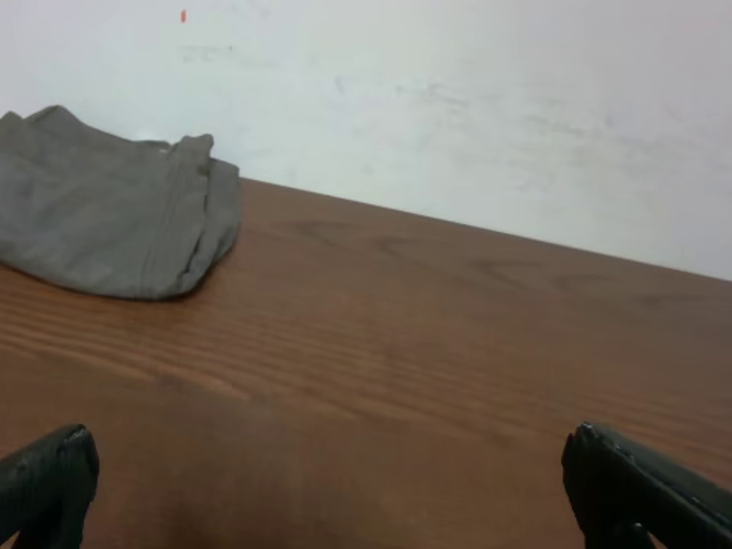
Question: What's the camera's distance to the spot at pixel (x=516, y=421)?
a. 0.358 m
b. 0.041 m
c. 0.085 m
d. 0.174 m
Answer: a

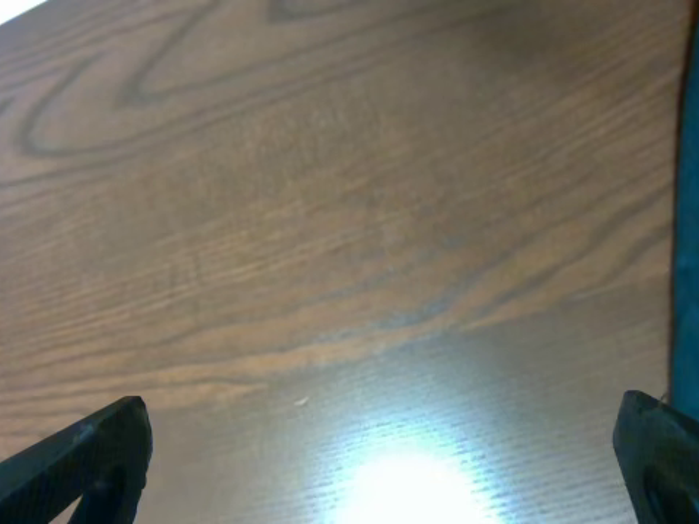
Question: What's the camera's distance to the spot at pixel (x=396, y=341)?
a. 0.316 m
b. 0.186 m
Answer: a

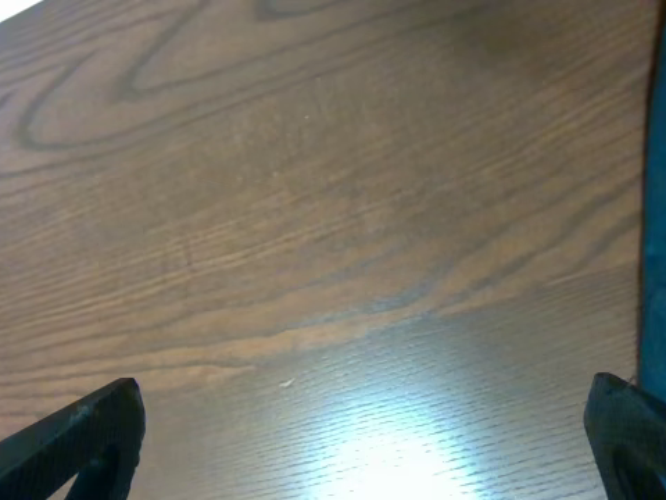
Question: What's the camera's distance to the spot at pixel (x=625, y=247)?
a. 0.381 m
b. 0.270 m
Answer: b

